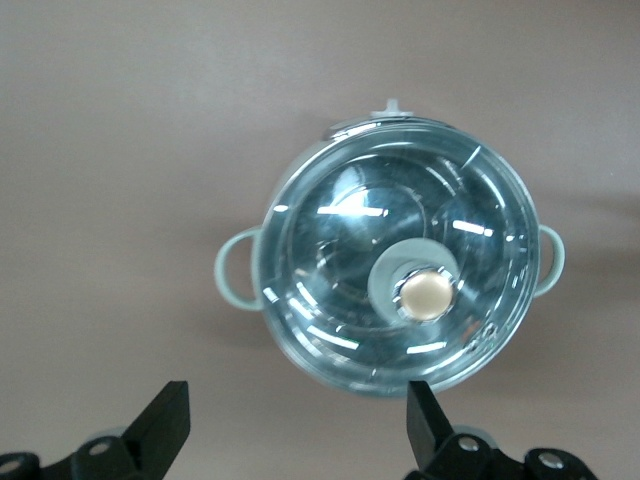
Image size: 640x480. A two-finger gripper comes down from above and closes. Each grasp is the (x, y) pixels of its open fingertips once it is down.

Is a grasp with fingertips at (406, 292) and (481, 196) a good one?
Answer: No

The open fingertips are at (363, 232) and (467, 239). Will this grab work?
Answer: No

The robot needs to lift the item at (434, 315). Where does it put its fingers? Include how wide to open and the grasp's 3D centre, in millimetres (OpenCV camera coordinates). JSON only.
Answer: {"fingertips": [[370, 325], [444, 230]], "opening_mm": 88, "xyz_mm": [61, 25, 284]}

